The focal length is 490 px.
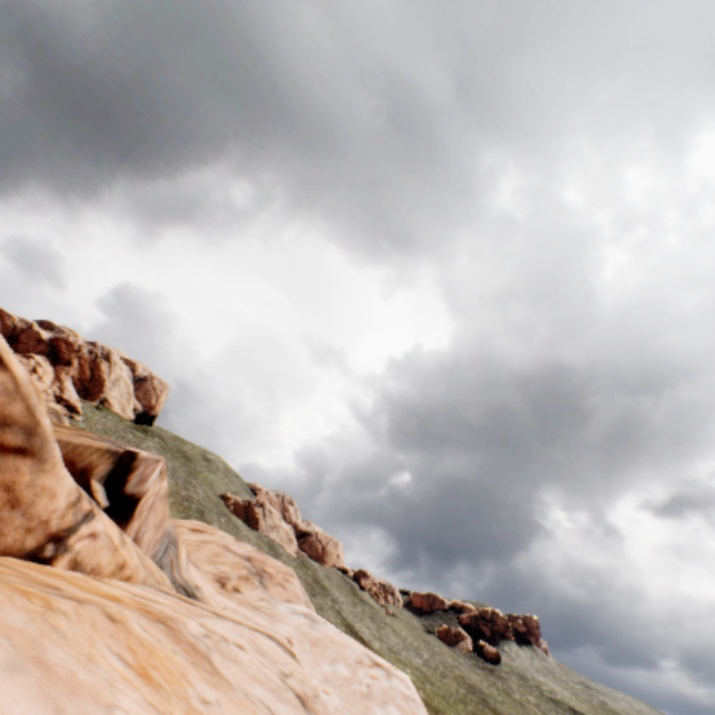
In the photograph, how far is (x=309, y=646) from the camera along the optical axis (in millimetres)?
19187

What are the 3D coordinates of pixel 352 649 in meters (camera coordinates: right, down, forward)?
(-0.12, 12.72, 20.11)

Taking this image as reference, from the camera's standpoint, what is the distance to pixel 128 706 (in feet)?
14.3

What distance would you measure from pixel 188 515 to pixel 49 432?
74.2 metres

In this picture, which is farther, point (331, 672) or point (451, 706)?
point (451, 706)

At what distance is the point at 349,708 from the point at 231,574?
28.1 ft

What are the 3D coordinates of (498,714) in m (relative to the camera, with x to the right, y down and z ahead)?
(19.75, 49.73, 61.90)

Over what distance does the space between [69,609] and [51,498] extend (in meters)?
2.56

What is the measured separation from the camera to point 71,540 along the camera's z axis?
7636mm

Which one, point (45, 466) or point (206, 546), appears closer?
point (45, 466)

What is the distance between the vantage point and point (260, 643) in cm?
851

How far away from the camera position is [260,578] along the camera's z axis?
2344 cm

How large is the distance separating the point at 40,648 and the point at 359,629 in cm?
7478

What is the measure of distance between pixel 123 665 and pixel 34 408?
4.11m

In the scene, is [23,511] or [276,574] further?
[276,574]

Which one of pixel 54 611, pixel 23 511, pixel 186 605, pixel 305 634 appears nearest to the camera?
pixel 54 611

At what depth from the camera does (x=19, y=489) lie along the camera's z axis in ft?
22.9

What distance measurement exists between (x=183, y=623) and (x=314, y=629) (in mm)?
15845

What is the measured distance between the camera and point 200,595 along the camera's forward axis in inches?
654

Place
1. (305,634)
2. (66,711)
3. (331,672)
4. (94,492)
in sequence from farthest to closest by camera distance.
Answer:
1. (305,634)
2. (331,672)
3. (94,492)
4. (66,711)

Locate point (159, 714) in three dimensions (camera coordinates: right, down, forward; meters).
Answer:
(-1.86, 3.41, 4.53)

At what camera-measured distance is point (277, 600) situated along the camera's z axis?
73.1 feet

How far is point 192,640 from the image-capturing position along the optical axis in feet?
21.8
